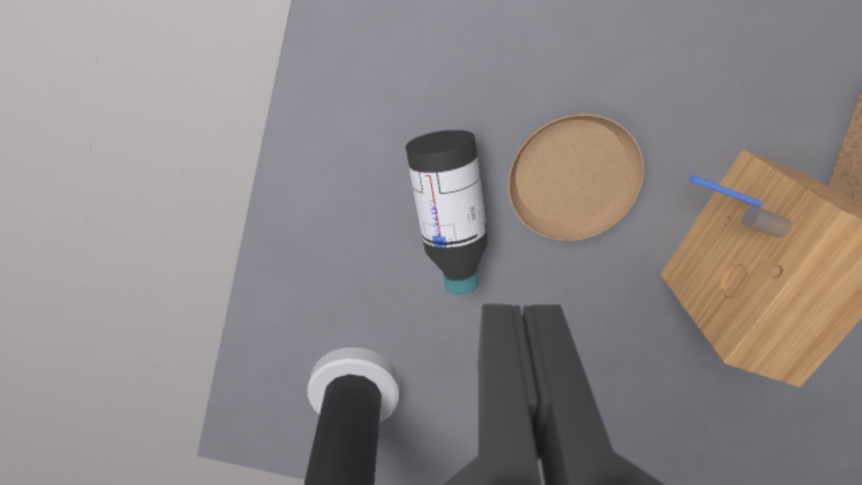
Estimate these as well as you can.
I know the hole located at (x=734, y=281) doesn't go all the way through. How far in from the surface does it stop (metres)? 0.004
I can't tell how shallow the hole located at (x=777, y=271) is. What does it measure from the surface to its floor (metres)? 0.006
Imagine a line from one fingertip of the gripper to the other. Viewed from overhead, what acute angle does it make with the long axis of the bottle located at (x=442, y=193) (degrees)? 81
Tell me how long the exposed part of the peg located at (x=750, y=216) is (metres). 0.026
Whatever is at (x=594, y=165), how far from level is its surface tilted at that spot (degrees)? 0
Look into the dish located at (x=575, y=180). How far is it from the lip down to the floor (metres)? 0.015
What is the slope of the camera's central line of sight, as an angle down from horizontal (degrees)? 62
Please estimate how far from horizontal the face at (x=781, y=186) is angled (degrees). 90
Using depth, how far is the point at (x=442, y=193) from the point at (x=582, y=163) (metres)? 0.125
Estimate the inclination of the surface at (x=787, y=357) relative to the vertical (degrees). 90
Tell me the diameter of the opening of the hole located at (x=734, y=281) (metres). 0.027
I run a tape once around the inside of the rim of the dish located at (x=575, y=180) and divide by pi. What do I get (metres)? 0.105
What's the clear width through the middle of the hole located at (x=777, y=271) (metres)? 0.010
